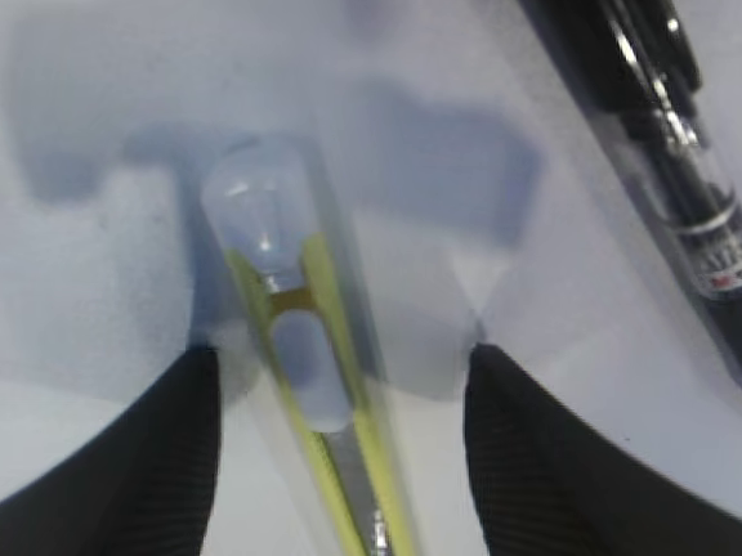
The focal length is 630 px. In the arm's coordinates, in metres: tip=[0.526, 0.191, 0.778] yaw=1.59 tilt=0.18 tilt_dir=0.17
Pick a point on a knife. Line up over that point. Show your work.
Knife: at (305, 377)
Where the gripper would land: (342, 392)
Error right in the image: about -0.007 m
Error up in the image: about 0.011 m
Image right, in the arm's axes = (cos(yaw), sin(yaw)) = (cos(1.59), sin(1.59)) = (-0.019, 1.000)
Image up, in the arm's axes = (-sin(yaw), cos(yaw)) = (-1.000, -0.019)
Move = error right * image right + error up * image up = -0.007 * (-0.019, 1.000) + 0.011 * (-1.000, -0.019) = (-0.011, -0.007) m
Goal = tip + move = (0.526, 0.191) + (-0.011, -0.007) = (0.515, 0.184) m
Length of the move = sqrt((-0.011)^2 + (-0.007)^2) = 0.013 m
Lined up to begin with (within 0.02 m)? 0.013 < 0.02, so yes
